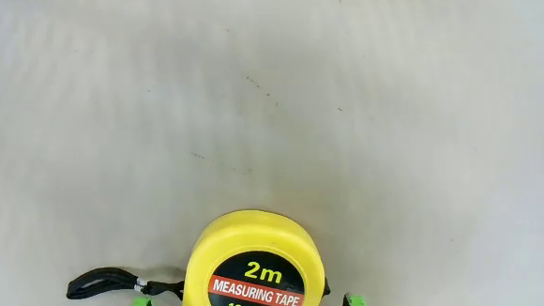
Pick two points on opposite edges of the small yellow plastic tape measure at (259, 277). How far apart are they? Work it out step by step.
Real size ≈ 5.6 cm
Edge pixels: (188, 265), (324, 288)
Size in pixels = √((324 - 188)² + (288 - 265)²) = 138 px
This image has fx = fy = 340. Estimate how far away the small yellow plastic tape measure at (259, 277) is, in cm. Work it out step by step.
Depth = focal length · real size / size in pixels = 340 · 5.6 / 138 = 13.8 cm
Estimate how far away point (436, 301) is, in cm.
15.8
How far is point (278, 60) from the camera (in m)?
0.127
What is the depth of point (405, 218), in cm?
14.5
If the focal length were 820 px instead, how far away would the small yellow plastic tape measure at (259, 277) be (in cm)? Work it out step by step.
Depth = focal length · real size / size in pixels = 820 · 5.6 / 138 = 33.3 cm
